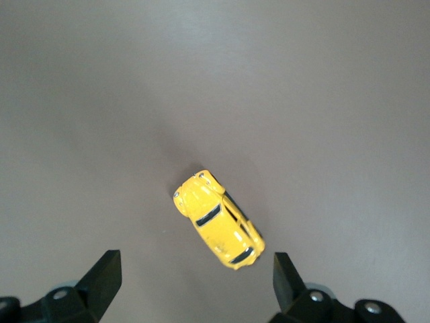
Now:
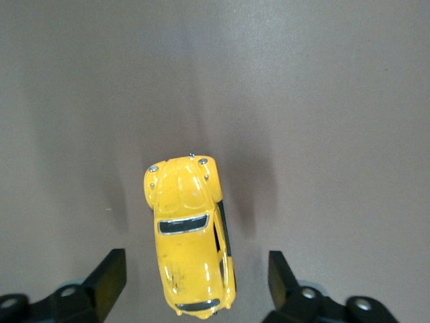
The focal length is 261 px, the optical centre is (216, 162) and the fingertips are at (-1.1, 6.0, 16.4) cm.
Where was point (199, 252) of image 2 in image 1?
[225, 226]
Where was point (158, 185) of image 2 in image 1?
[184, 202]
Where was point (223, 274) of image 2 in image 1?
[246, 231]
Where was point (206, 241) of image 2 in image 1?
[226, 218]
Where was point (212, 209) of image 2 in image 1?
[220, 199]
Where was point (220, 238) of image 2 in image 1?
[234, 213]
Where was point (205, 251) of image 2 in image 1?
[227, 224]
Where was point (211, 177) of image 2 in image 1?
[210, 181]
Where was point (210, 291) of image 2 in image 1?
[245, 245]
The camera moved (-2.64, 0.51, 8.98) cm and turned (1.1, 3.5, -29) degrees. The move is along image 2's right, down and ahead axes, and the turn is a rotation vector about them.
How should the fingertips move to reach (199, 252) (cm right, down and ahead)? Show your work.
In image 1: (225, 226)
Lens distortion: small
Without the rotation = (225, 226) rotated by (-1.1, -3.5, 29) degrees = (176, 224)
Disparity in y = 224 − 252 = -28 px
Pixels from centre = 224 − 162 = 62 px
Depth = (focal length × move down − pixels from centre × move ahead) / disparity = (261 × 0.51 − 62 × 8.98) / (-28) = (133.11 − 556.76) / (-28) = -423.65 / (-28) = 15.1 cm
Right of the camera = (x − centre x) × depth / focal length = (199 − 216) × 15.1 / 261 = -1.0 cm
Down from the camera = (y − centre y) × depth / focal length = (252 − 162) × 15.1 / 261 = 5.2 cm
From the fingertips = (right, down, depth) − fingertips = (-1.0, 5.2, 15.1) − (-1.1, 6.0, 16.4) = (0.1, -0.8, -1.3) cm
Would closing now pinch that exact spot? yes
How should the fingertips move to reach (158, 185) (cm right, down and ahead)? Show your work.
In image 1: (184, 202)
Lens distortion: small
Without the rotation = (184, 202) rotated by (-1.1, -3.5, 29) degrees = (151, 183)
Disparity in x = 151 − 158 = -7 px, too small to triangulate
Estimated depth ≈ 15.4 cm
Right of the camera = (x − centre x) × depth / focal length = (158 − 216) × 15.4 / 261 = -3.4 cm
Down from the camera = (y − centre y) × depth / focal length = (185 − 162) × 15.4 / 261 = 1.4 cm
From the fingertips = (right, down, depth) − fingertips = (-3.4, 1.4, 15.4) − (-1.1, 6.0, 16.4) = (-2.3, -4.6, -1.0) cm
Would closing now pinch that exact spot? no
